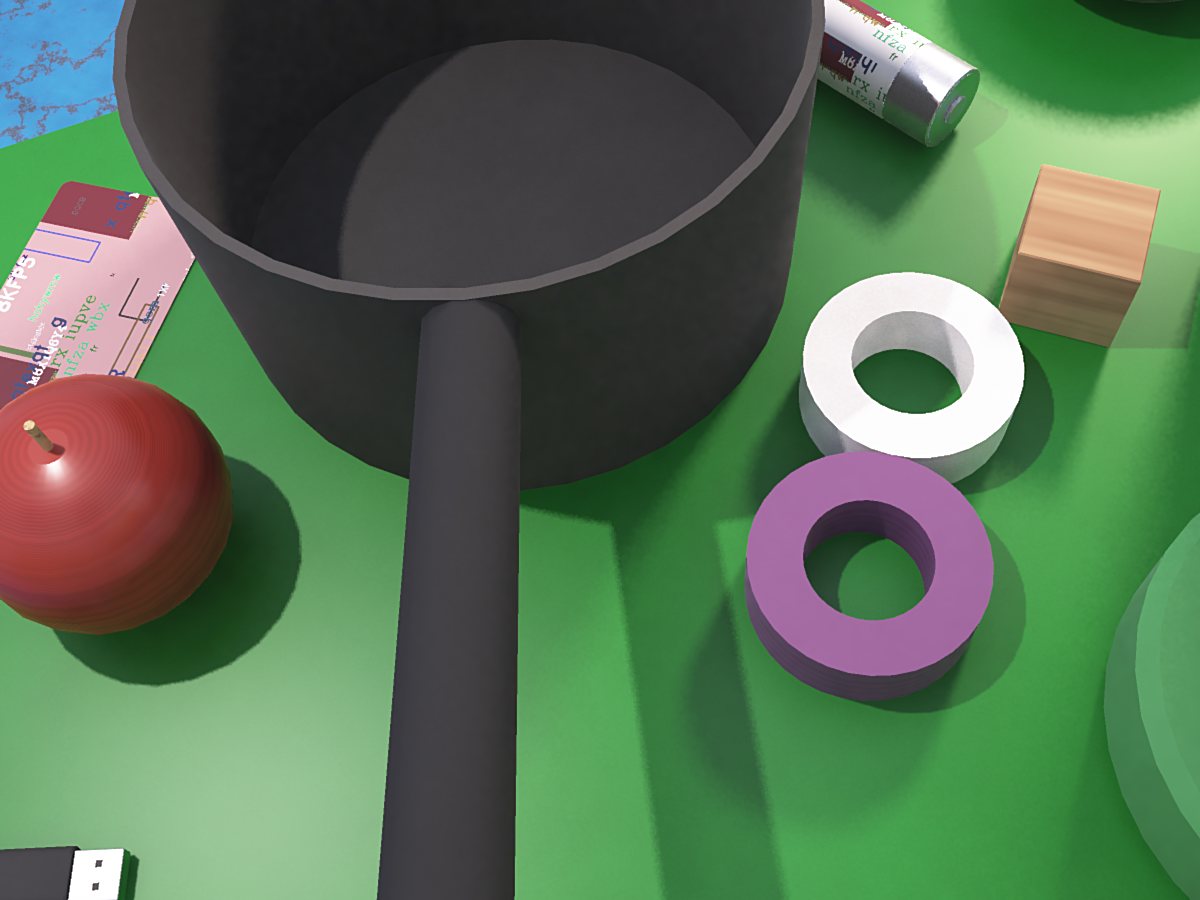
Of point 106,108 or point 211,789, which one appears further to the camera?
point 106,108

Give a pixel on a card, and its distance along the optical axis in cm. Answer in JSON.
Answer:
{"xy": [89, 288], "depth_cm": 40.9}

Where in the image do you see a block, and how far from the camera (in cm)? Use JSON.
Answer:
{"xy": [1079, 255], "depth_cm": 35.4}

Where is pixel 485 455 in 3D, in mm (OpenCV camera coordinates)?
(-22, 1, 259)

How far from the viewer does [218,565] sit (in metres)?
0.363

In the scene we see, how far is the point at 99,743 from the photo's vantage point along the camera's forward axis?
1.123ft

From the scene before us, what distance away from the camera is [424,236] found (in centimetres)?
40.6

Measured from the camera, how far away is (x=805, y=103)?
30.8 centimetres

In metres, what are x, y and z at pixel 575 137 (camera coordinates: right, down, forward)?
(-0.008, -0.097, 0.420)

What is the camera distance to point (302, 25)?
40.1 cm

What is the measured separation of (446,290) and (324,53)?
165 mm

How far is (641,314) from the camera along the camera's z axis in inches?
12.11

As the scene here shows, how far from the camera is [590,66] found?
1.422 ft

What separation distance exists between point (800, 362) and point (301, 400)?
5.42 inches

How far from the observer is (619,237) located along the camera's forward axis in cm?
40.1

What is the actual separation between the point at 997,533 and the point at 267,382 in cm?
20.6

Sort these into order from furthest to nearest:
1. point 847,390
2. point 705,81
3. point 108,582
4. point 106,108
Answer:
1. point 106,108
2. point 705,81
3. point 847,390
4. point 108,582

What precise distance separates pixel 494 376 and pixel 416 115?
0.185 meters

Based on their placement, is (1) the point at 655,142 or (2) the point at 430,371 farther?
(1) the point at 655,142
